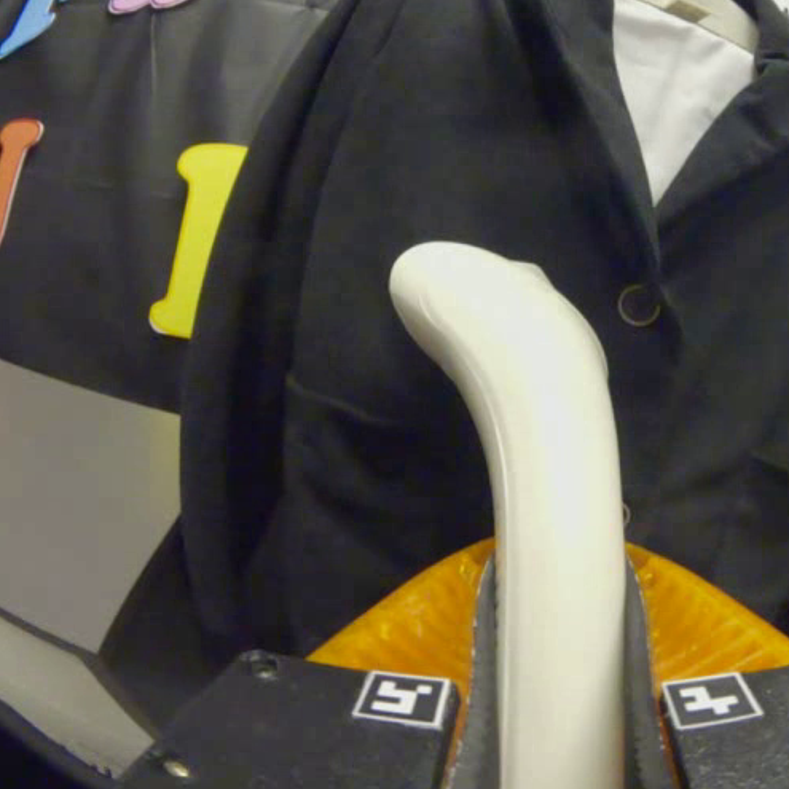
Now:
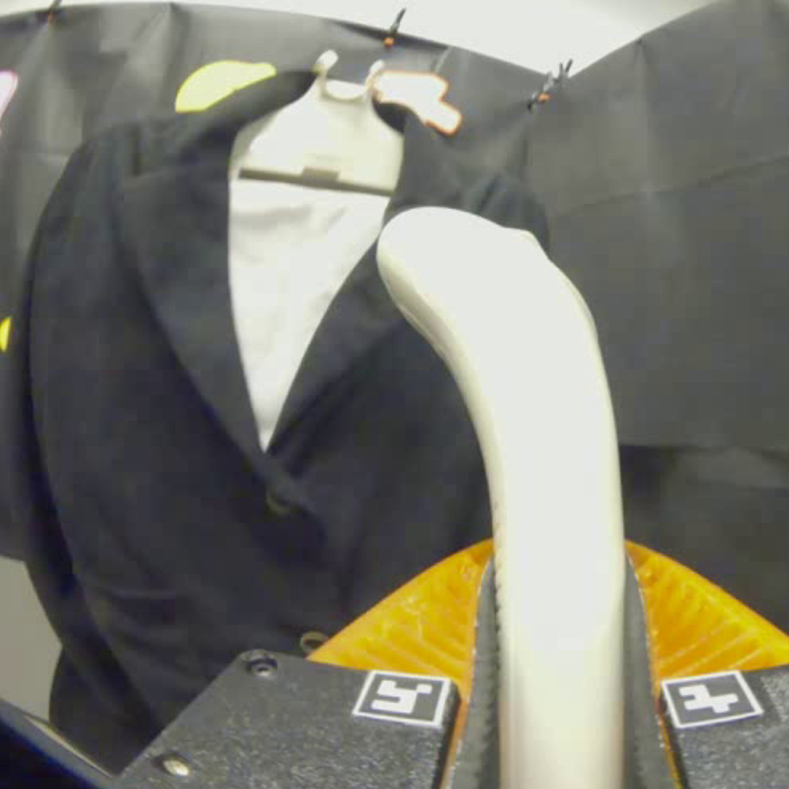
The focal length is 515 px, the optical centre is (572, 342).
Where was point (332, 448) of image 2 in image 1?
[701, 259]
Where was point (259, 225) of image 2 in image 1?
[641, 32]
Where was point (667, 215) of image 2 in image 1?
out of view
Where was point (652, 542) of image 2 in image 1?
out of view
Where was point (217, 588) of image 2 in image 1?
hidden
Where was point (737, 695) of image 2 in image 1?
on the gripper
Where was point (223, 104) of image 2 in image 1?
out of view
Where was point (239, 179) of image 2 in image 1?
out of view
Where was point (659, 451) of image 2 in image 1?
out of view
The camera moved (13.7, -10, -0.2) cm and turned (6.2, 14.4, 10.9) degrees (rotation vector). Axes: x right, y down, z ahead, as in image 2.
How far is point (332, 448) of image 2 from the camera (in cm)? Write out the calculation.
Same point in image 1: (701, 259)
Lens distortion: too large to triangulate
Depth by eye ≈ 28.2 cm
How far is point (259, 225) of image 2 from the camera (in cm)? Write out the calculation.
Same point in image 1: (641, 32)
Lens distortion: too large to triangulate
Depth by eye ≈ 27.7 cm
